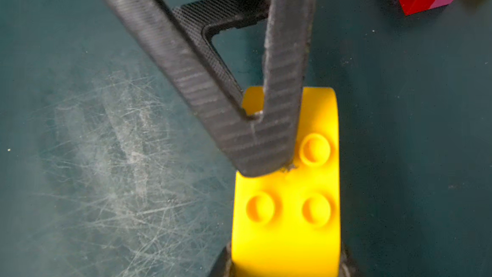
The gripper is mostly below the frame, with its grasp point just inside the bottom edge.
Operator: Lateral shift needed to align the end effector with the yellow brick near x=287, y=203?
Robot: 0.3 centimeters to the right, roughly.
Operator: To aim straight at the yellow brick near x=287, y=203, how far up or down in the tool frame should the gripper travel?
Robot: 2.2 centimeters up in the wrist view.
